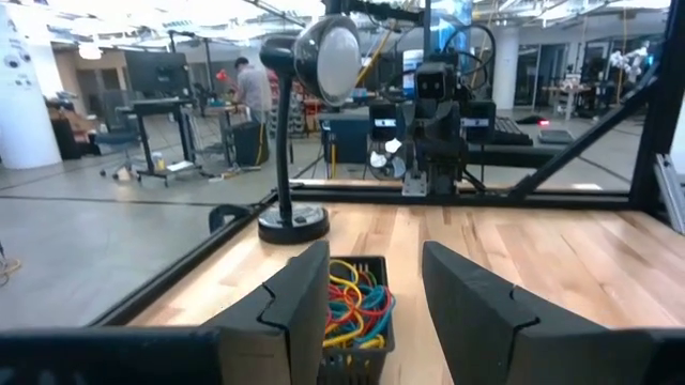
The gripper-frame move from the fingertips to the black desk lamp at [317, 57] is 5 centimeters left, 7 centimeters up and 41 centimeters forward.
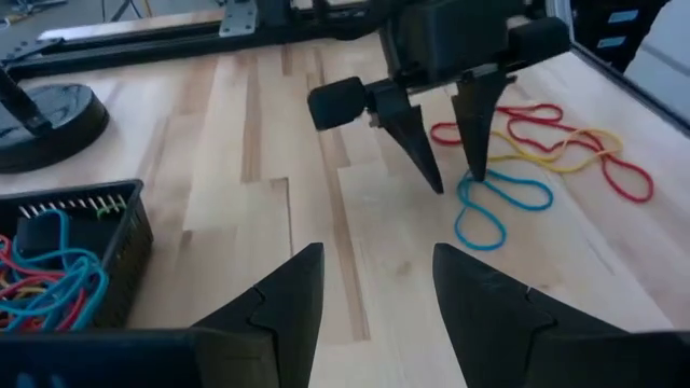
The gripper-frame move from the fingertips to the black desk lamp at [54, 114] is 31 centimeters left, 1 centimeter up and 27 centimeters forward.
